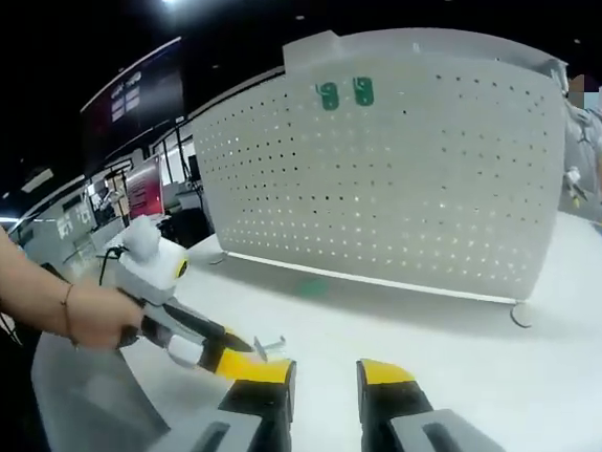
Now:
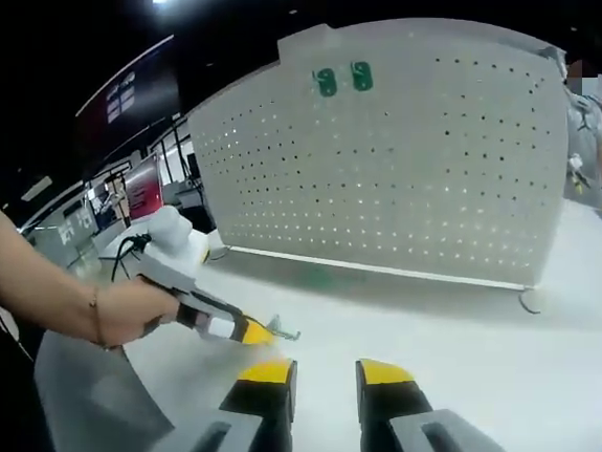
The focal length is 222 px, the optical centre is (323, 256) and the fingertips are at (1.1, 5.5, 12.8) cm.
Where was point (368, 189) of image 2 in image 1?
[365, 202]
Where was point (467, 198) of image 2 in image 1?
[462, 215]
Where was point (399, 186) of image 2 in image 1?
[396, 200]
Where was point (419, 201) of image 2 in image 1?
[414, 216]
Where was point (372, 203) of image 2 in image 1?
[368, 217]
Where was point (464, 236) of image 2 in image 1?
[457, 251]
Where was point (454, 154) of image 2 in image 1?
[451, 171]
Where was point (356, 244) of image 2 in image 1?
[352, 256]
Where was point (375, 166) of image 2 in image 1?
[373, 180]
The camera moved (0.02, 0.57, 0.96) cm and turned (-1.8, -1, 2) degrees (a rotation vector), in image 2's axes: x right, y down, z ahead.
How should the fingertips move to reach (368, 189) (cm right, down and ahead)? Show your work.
In image 1: (365, 202)
Lens distortion: small
With the camera's turn undone = (365, 202) rotated by (1.8, 1, -2) degrees = (367, 193)
Disparity in y = 193 − 189 = 4 px, too small to triangulate
Estimated depth ≈ 31.3 cm
Right of the camera ≈ 6.6 cm
Down from the camera ≈ -10.0 cm
Offset = (right, down, depth) − fingertips = (6.6, -10.0, 31.3) − (1.1, 5.5, 12.8) = (5.5, -15.5, 18.5) cm
Between the fingers? no
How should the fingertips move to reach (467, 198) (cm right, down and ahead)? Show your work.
In image 1: (462, 215)
Lens distortion: too large to triangulate
Estimated depth ≈ 25.0 cm
Right of the camera ≈ 19.7 cm
Down from the camera ≈ -7.9 cm
Offset = (right, down, depth) − fingertips = (19.7, -7.9, 25.0) − (1.1, 5.5, 12.8) = (18.6, -13.4, 12.2) cm
Between the fingers? no
